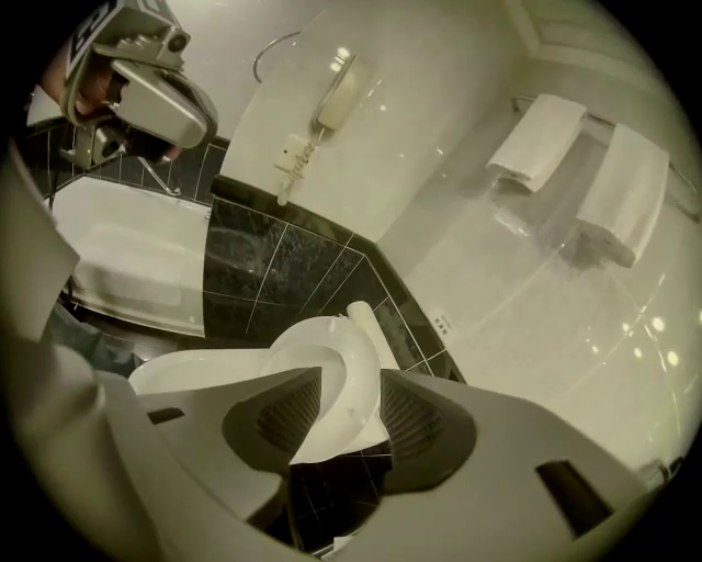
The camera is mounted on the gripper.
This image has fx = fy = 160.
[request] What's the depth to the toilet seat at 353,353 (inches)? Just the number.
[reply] 13
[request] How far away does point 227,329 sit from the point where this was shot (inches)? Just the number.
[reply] 30
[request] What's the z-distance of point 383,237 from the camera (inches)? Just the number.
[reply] 25
